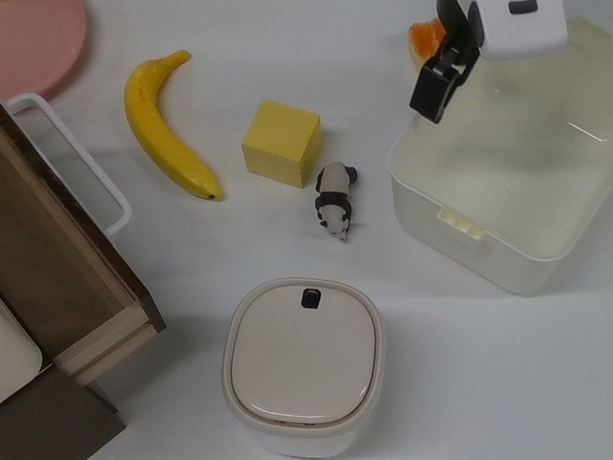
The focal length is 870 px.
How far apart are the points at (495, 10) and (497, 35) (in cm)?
1.9
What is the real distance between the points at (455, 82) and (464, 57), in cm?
3.4
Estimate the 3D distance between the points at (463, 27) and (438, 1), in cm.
3.5
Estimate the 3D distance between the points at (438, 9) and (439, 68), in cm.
4.8
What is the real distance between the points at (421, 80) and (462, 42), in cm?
4.7
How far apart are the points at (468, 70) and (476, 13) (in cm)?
12.4
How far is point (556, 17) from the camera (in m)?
0.64
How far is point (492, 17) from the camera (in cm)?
62.6
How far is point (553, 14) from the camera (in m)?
0.64
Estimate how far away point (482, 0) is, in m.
0.63
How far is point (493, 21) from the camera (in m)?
0.63
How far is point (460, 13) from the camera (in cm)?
68.8
